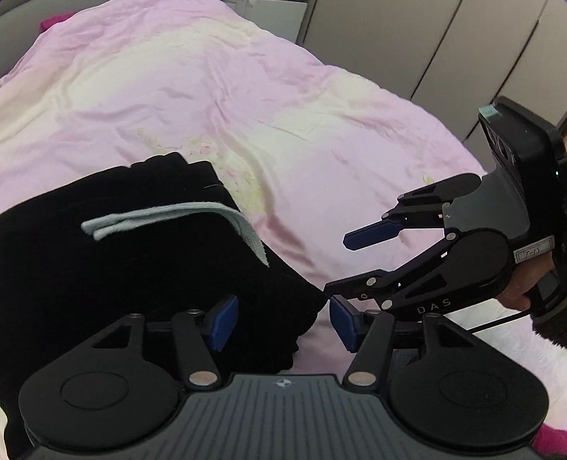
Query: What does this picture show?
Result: A gripper reaches toward black fabric with a pale strip on a pink and white bedspread, while a hand holds another black gripper device at the right.
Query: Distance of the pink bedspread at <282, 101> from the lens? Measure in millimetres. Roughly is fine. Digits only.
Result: 397
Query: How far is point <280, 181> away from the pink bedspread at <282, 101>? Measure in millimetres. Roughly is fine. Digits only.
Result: 185
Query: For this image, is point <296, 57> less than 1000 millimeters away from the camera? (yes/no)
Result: yes
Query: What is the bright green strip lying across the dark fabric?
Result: The strip is pale grey, not bright green.
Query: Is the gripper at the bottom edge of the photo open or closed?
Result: It is open.
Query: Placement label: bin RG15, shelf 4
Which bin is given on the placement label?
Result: RG15
